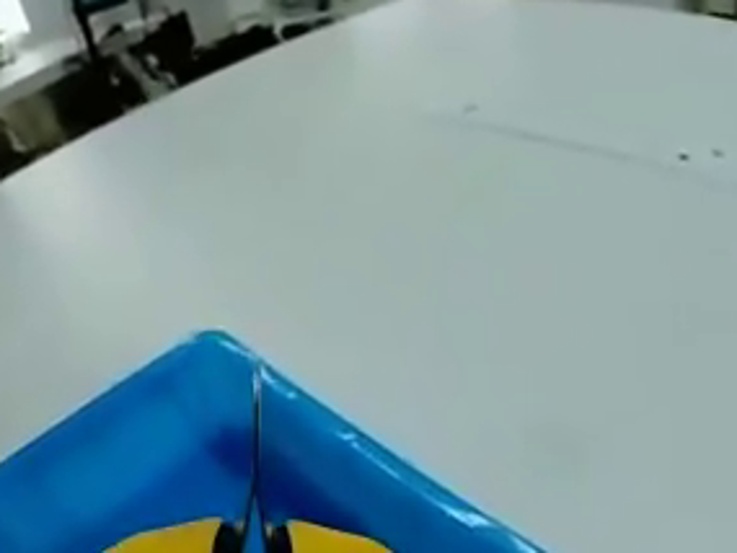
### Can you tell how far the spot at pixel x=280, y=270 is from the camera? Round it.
From the viewpoint of this photo, the spot at pixel x=280, y=270 is 0.33 m away.

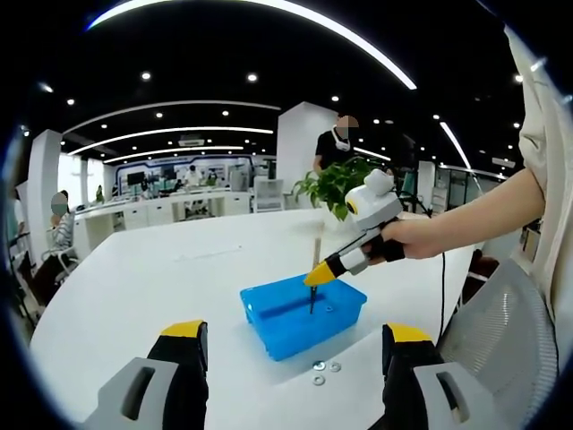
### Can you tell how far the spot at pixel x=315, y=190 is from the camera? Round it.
From the viewpoint of this photo, the spot at pixel x=315, y=190 is 0.81 m away.

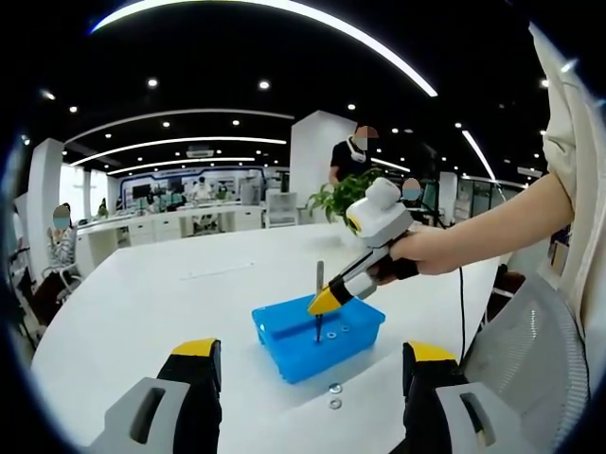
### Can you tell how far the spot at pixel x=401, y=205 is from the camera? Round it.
From the viewpoint of this photo, the spot at pixel x=401, y=205 is 0.23 m away.

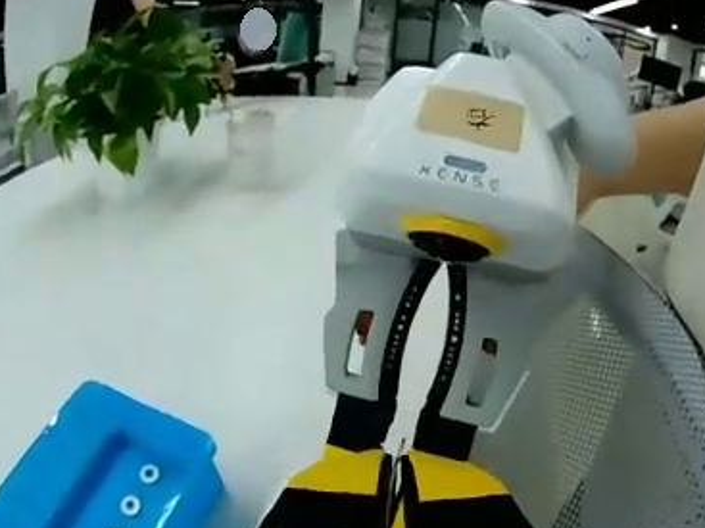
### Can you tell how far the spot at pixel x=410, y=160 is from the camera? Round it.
From the viewpoint of this photo, the spot at pixel x=410, y=160 is 0.09 m away.

